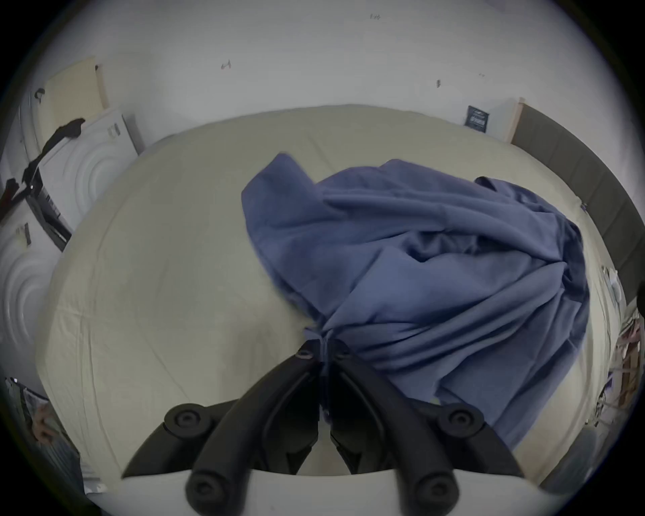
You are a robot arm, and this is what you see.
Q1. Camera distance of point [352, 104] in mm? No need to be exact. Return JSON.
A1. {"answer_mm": 682}

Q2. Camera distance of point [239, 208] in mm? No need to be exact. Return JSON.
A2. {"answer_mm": 197}

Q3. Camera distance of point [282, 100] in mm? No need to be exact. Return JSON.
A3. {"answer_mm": 657}

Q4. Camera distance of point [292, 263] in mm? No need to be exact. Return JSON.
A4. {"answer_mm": 144}

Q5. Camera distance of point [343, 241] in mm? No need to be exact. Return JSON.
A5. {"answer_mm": 147}

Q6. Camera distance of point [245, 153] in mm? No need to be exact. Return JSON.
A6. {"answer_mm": 296}

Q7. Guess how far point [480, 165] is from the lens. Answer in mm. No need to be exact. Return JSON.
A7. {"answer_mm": 306}

